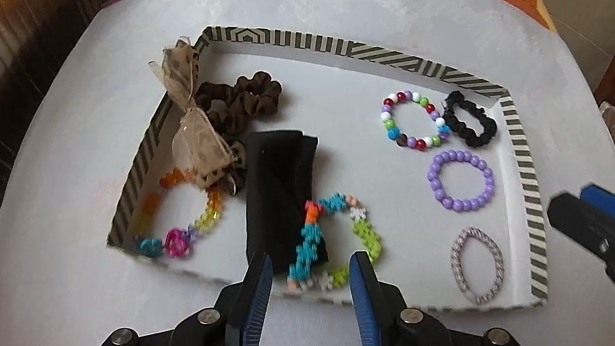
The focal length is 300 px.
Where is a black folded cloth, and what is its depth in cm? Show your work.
Position in the image: (272, 188)
Opposite edges: (246, 203), (305, 203)
Span in the image = 305 − 246 = 59 px
Real span ≈ 4.0 cm
Depth = focal length × real span / span in the image = 300 × 4.0 / 59 = 20.3 cm
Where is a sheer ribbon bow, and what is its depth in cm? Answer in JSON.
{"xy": [192, 121], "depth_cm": 20.1}
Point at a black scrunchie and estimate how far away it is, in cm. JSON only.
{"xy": [480, 131], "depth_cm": 27.0}
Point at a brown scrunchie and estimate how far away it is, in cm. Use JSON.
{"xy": [239, 97], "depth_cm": 23.5}
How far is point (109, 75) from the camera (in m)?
0.261
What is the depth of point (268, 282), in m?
0.110
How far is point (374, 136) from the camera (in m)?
0.253
